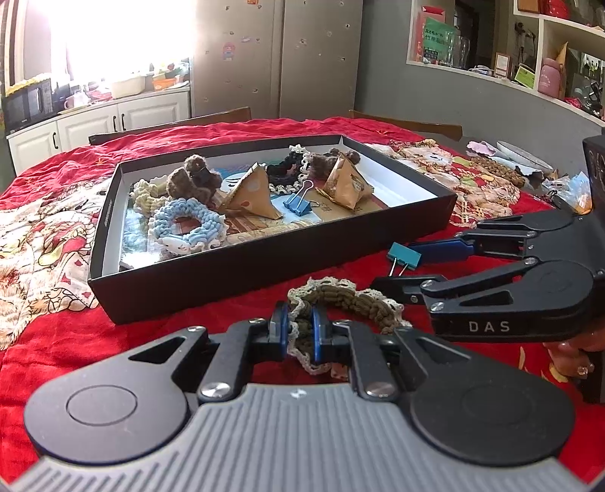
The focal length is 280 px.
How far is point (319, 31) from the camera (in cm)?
118.9
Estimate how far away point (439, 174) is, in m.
0.408
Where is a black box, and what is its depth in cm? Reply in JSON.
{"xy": [165, 287], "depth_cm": 15.3}
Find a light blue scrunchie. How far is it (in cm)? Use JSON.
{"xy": [213, 228], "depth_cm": 21.0}
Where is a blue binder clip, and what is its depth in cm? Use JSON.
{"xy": [295, 204], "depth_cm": 27.5}
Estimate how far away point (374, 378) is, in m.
0.064
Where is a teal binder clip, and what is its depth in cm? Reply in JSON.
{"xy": [404, 257], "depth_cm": 21.9}
